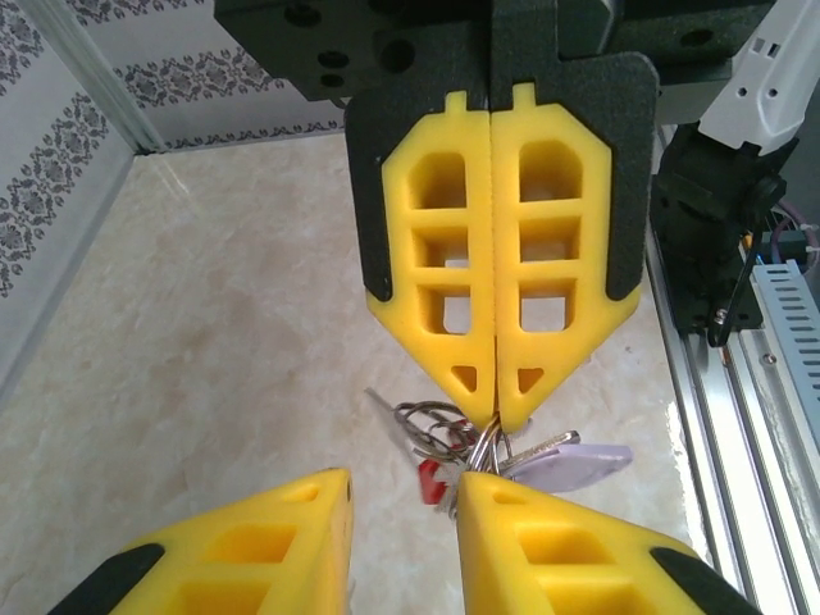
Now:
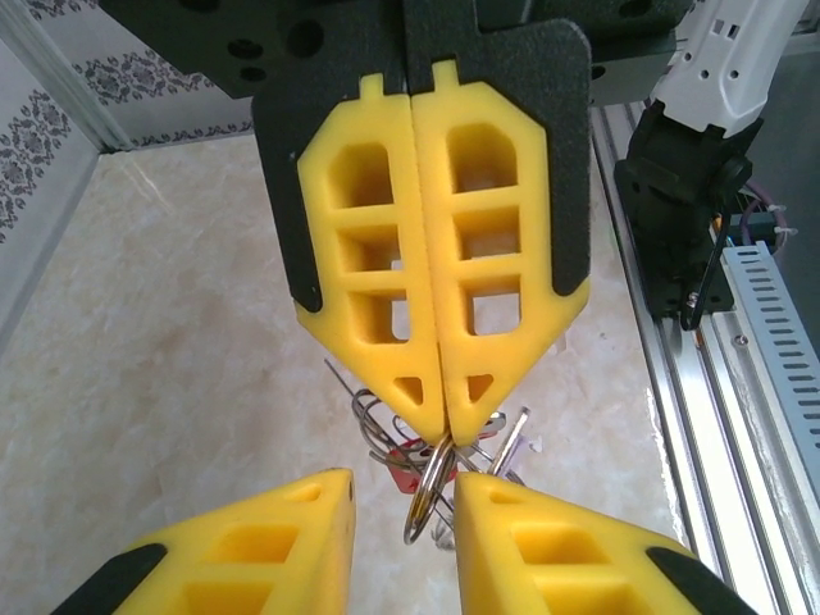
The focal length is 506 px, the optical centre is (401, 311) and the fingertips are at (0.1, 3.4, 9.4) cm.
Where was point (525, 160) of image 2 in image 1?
[591, 176]
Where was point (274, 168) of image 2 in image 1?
[360, 170]
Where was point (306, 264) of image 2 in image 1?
[381, 257]
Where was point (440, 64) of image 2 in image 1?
[520, 86]
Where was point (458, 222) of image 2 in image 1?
[522, 228]
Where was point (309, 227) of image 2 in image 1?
[387, 224]
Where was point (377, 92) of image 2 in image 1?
[460, 108]
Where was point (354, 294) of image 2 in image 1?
[421, 287]
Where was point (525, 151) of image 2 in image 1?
[591, 168]
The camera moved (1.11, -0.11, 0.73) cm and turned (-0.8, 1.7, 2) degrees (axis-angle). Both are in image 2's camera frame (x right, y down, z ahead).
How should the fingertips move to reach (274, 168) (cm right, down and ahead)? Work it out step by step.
In image 1: (360, 170)
Lens distortion: small
Without the rotation = (360, 170) rotated by (0.8, -1.7, -2) degrees = (340, 164)
Disparity in x = 340 - 274 = 66 px
Pixels from centre = 340 - 401 = -61 px
Depth = (focal length * move right - pixels from centre * move ahead) / disparity = (506 * 1.11 - (-61) * 0.73) / 66 = (561.66 - (-44.53)) / 66 = 606.19 / 66 = 9.2 cm
Right of the camera = (x - centre x) * depth / focal length = (274 - 401) * 9.2 / 506 = -2.3 cm
Down from the camera = (y - centre y) * depth / focal length = (168 - 311) * 9.2 / 506 = -2.6 cm
From the fingertips = (right, down, depth) - fingertips = (-2.3, -2.6, 9.2) - (0.1, 3.4, 9.4) = (-2.4, -6.0, -0.2) cm
Between the fingers? no
